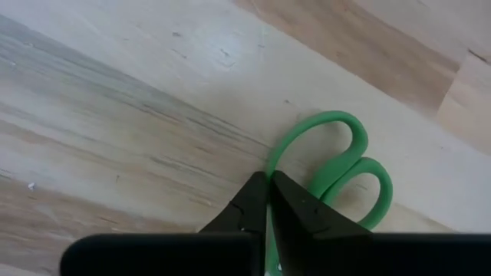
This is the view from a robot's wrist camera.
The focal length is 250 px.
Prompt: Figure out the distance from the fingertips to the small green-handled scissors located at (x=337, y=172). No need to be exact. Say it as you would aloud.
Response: three centimetres

